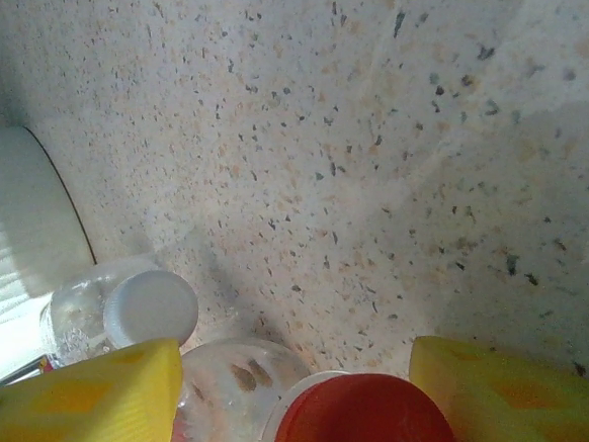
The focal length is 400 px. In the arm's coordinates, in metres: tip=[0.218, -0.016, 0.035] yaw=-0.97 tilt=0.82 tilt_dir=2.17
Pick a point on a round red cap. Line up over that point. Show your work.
Round red cap: pixel (355, 410)
Spot straight below the gripper: (364, 305)
Gap right in the picture: about 0.022 m (measured parallel to the ground, though from here the point appears left of the landing spot)
Gap up in the picture: about 0.008 m (measured parallel to the ground, though from here the point appears below the landing spot)
Picture right, in the arm's axes = (cos(yaw), sin(yaw)) = (cos(-0.97), sin(-0.97)) = (0.565, -0.825)
Picture up, in the arm's axes = (-sin(yaw), cos(yaw)) = (0.825, 0.565)
Move = gap right * picture right + gap up * picture up = 0.022 * (0.565, -0.825) + 0.008 * (0.825, 0.565) = (0.019, -0.014) m
Goal = tip + move = (0.218, -0.016) + (0.019, -0.014) = (0.237, -0.030) m
Distance to move = sqrt(0.019^2 + (-0.014)^2) = 0.024 m
Lined up before moving (within 0.02 m)? 0.024 >= 0.02, so no
